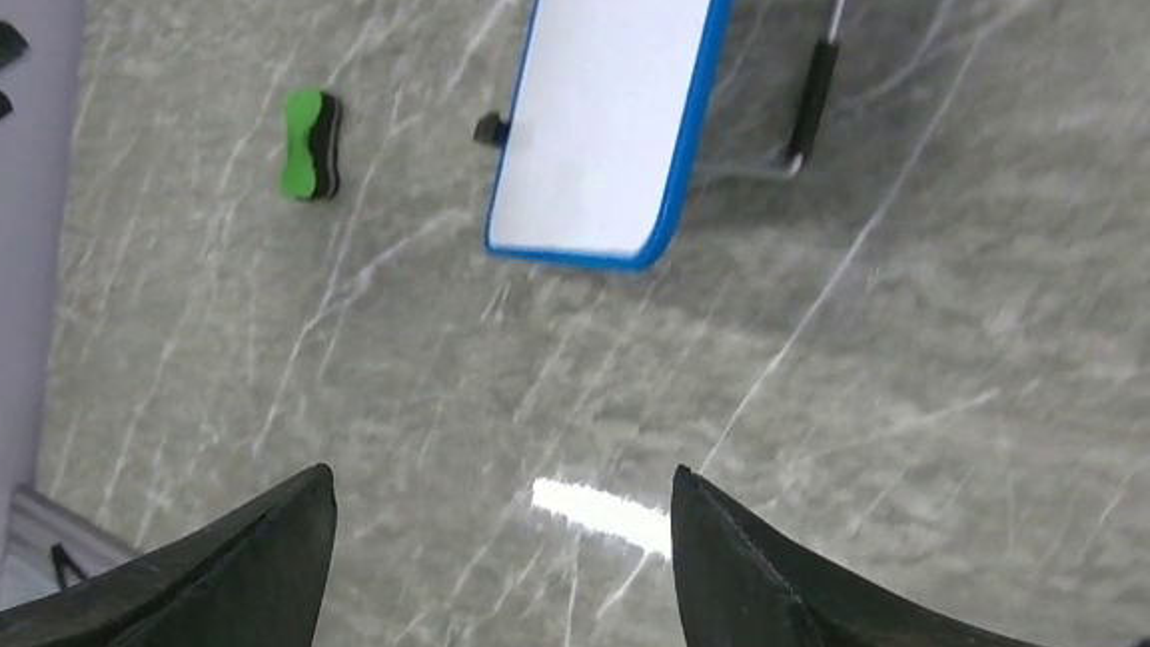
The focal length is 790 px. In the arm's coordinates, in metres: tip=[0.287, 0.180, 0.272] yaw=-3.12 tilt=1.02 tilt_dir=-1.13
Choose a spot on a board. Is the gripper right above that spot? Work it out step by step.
Board: at (611, 86)
Going straight down, the gripper lands at: (828, 439)
Gap right in the image ≈ -0.050 m
Gap up in the image ≈ 0.137 m
Image right, in the arm's axes = (cos(yaw), sin(yaw)) = (cos(-3.12), sin(-3.12)) = (-1.000, -0.022)
Image up, in the arm's axes = (-sin(yaw), cos(yaw)) = (0.022, -1.000)
Move = gap right * image right + gap up * image up = -0.050 * (-1.000, -0.022) + 0.137 * (0.022, -1.000) = (0.053, -0.136) m
Goal = tip + move = (0.287, 0.180) + (0.053, -0.136) = (0.340, 0.044) m
Distance to move = sqrt(0.053^2 + (-0.136)^2) = 0.146 m
Lined up (within 0.02 m)? 0.146 >= 0.02, so no
